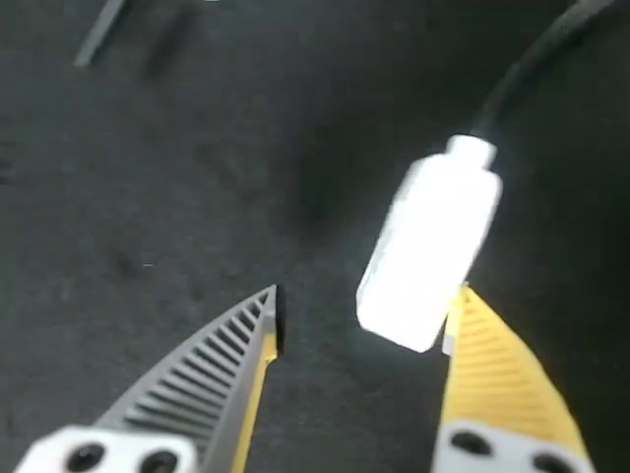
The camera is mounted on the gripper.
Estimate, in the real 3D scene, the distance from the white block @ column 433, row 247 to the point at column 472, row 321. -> approx 0.020 m
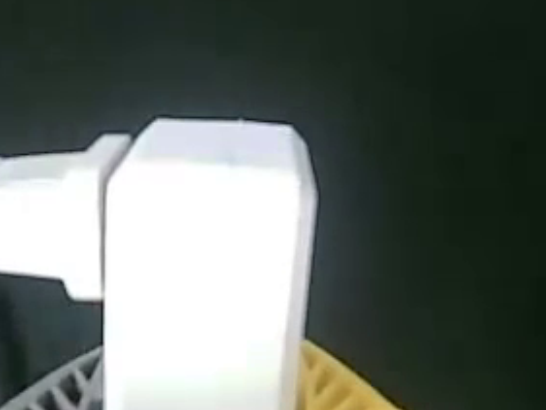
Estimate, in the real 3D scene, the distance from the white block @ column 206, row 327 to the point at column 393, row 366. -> approx 0.105 m
